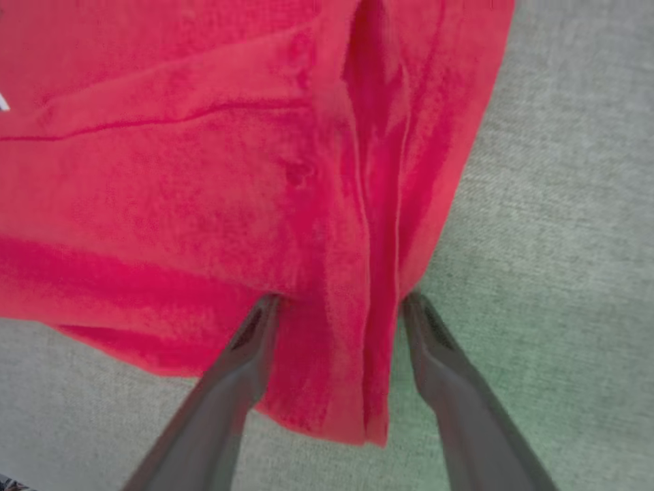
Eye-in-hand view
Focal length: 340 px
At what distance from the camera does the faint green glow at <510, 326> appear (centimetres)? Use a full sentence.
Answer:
The camera sees the faint green glow at <510, 326> at a depth of 9.7 centimetres.
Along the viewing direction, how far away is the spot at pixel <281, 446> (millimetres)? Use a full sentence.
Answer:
In this image, the depth of the spot at pixel <281, 446> is roughly 117 millimetres.
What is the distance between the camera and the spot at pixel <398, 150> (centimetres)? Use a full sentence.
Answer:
The camera is separated from the spot at pixel <398, 150> by 9.3 centimetres.
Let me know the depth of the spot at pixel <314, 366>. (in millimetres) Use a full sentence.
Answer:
The depth of the spot at pixel <314, 366> is 105 millimetres.
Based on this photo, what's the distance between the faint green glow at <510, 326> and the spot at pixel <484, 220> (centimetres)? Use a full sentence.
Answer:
The estimated distance from the spot at pixel <484, 220> to the faint green glow at <510, 326> is 3.2 centimetres.
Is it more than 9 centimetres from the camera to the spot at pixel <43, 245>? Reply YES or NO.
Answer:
YES
